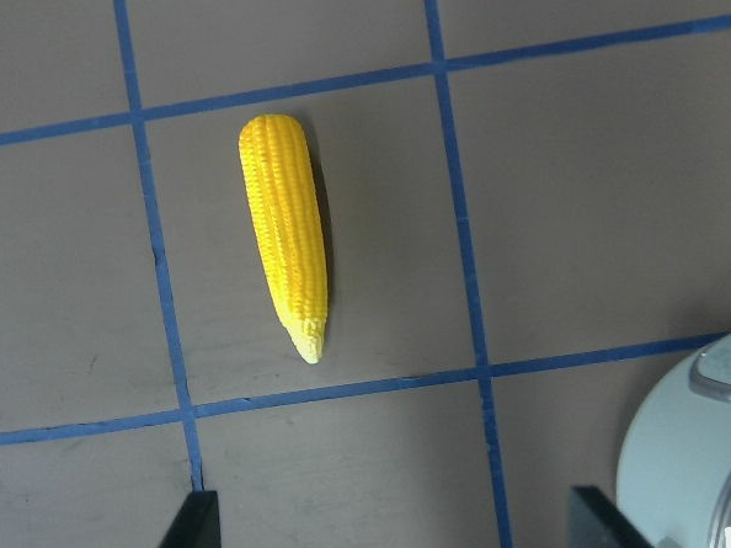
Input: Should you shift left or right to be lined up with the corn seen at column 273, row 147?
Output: Left.
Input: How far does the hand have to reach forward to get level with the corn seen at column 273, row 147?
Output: 9.8 in.
